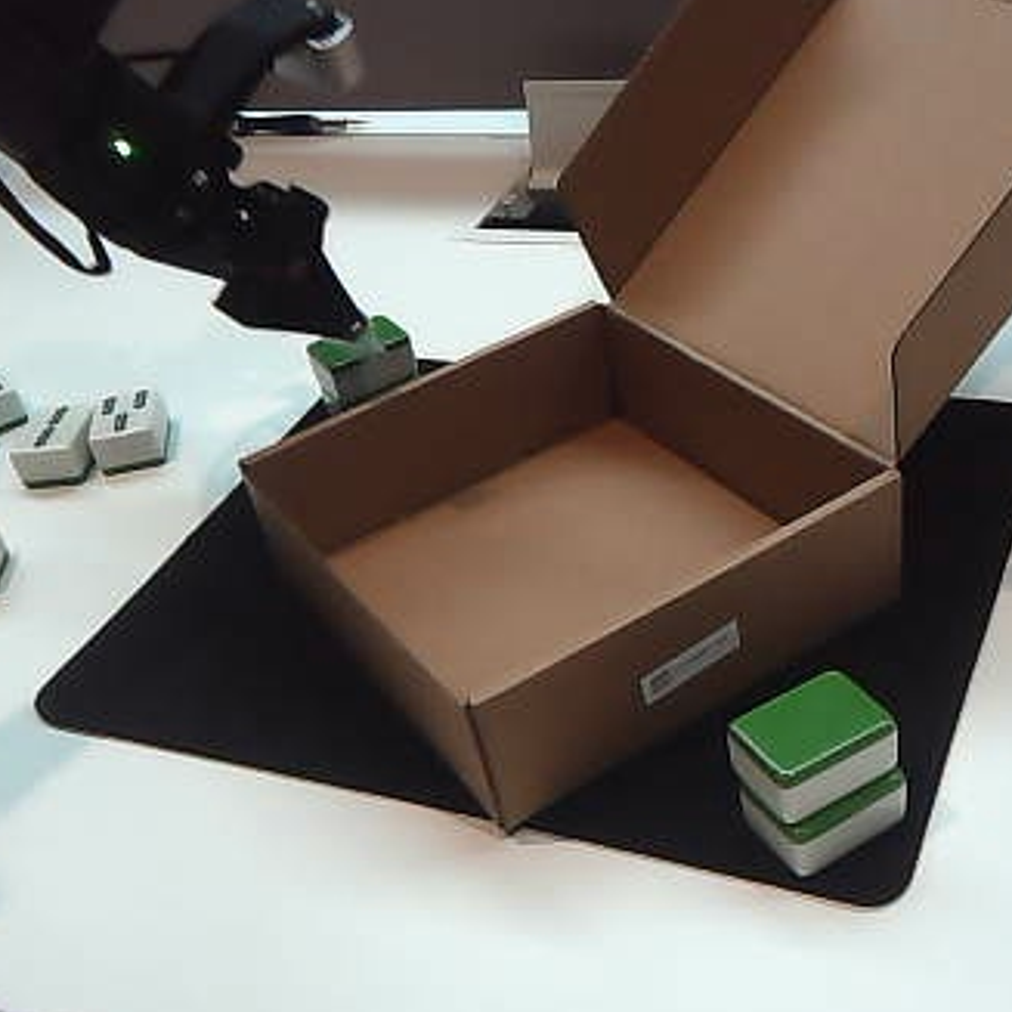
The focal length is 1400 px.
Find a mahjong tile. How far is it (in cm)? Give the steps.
Location: (131, 425)
Endpoints: (91, 431), (168, 431)
Apparent size = 168 − 91 = 77 px
True size ≈ 3.9 cm
Depth = focal length × true size / apparent size = 1400 × 3.9 / 77 = 70.9 cm
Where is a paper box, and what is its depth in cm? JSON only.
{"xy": [570, 536], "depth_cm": 61.2}
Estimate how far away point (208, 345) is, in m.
0.82
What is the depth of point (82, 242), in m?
0.97
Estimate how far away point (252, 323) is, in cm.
59.6
